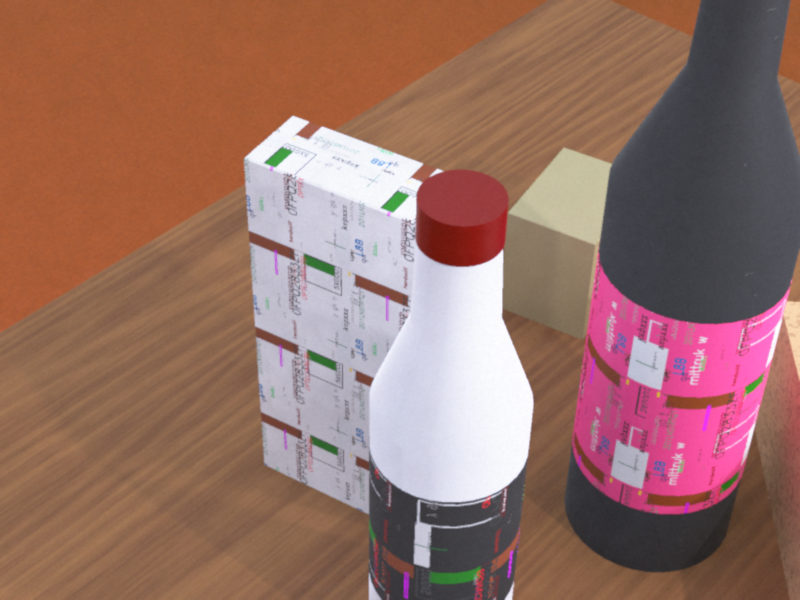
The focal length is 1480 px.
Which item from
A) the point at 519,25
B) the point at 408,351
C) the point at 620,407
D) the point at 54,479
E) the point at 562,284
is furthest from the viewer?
the point at 519,25

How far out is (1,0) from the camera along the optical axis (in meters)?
2.724

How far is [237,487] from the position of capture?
688 millimetres

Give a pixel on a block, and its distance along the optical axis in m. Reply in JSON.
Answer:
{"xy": [556, 243], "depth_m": 0.736}

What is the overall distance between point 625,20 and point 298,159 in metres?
0.487

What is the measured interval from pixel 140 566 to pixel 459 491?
0.190m

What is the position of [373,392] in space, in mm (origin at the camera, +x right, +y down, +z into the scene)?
(-10, 34, 537)

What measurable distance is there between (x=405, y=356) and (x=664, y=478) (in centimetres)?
15.7

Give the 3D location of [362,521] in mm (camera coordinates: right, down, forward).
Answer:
(-17, 101, 674)

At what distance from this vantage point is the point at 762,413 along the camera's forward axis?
0.706 m

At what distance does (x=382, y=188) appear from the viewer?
56.5 cm

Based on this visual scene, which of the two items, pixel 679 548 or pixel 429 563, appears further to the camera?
pixel 679 548

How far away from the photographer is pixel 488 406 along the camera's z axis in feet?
1.686

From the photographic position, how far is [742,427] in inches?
23.88

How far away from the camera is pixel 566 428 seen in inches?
28.33

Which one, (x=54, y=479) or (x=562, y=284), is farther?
(x=562, y=284)

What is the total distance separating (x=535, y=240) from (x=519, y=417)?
0.751 ft

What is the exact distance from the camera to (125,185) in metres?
2.314
